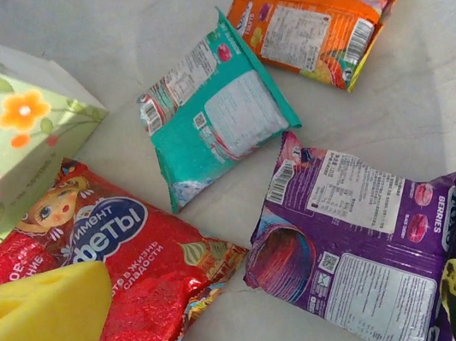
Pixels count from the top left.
If a tool must reach the large red snack packet at x=168, y=270 from the side facing the orange packet at x=310, y=5, is that right or left, from the camera's view?
Answer:
right
If I exchange the positions of the orange packet at x=310, y=5 and the large red snack packet at x=168, y=270, which way does the orange packet at x=310, y=5 travel in this photo, right or left?
Answer:
left
